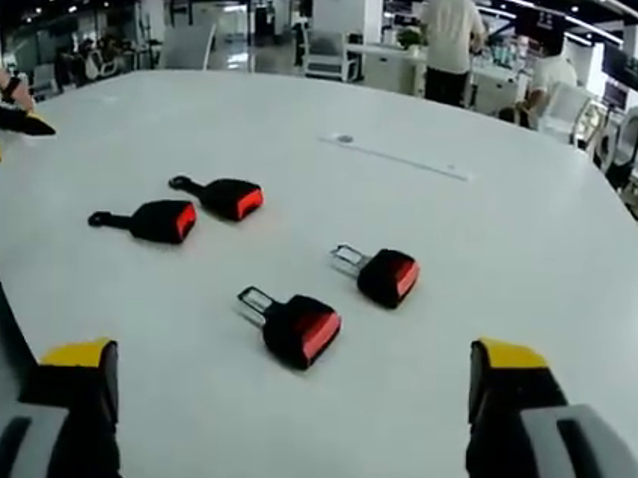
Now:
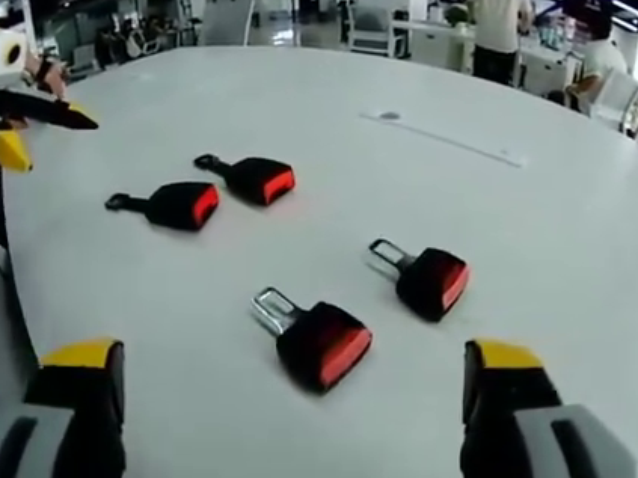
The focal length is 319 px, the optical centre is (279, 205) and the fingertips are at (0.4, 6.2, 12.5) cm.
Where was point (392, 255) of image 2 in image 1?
[352, 257]
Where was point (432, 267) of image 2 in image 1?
[386, 264]
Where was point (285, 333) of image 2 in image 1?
[268, 323]
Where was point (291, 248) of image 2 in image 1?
[264, 255]
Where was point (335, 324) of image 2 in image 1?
[310, 312]
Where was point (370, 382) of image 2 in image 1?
[342, 358]
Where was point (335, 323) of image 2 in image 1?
[310, 311]
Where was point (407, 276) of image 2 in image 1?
[366, 273]
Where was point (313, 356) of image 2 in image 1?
[294, 339]
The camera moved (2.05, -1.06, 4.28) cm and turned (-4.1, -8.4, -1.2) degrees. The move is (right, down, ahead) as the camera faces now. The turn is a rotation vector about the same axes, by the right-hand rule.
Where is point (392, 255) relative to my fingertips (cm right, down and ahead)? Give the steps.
In image 1: (352, 257)
Lens distortion: too large to triangulate
Depth ≈ 26.0 cm
Right of the camera ≈ 9.7 cm
Down from the camera ≈ 4.3 cm
From the fingertips = (right, down, depth) − fingertips = (9.7, 4.3, 26.0) − (0.4, 6.2, 12.5) = (9.3, -1.9, 13.5) cm
Would closing now pinch that exact spot? no
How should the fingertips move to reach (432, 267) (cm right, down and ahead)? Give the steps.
In image 1: (386, 264)
Lens distortion: too large to triangulate
Depth ≈ 21.9 cm
Right of the camera ≈ 11.5 cm
Down from the camera ≈ 4.7 cm
From the fingertips = (right, down, depth) − fingertips = (11.5, 4.7, 21.9) − (0.4, 6.2, 12.5) = (11.1, -1.5, 9.4) cm
Would closing now pinch that exact spot? no
